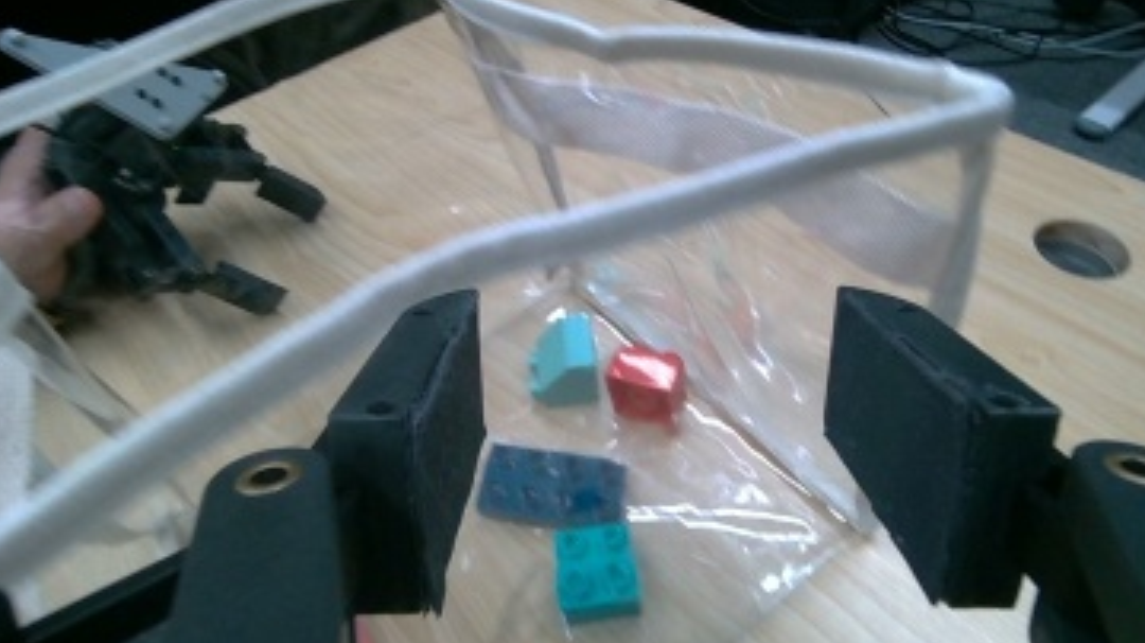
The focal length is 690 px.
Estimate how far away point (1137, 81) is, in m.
1.508
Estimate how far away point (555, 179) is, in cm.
32.4
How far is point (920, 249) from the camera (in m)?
0.173
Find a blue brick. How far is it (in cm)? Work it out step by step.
Pixel: (596, 555)
Edge pixels: (590, 526), (602, 614)
Size in the image = sqrt((602 - 590)**2 + (614 - 526)**2) = 89 px
Real size ~ 3.3 cm
Distance = focal length * real size / size in the image = 690 * 3.3 / 89 = 25.6 cm
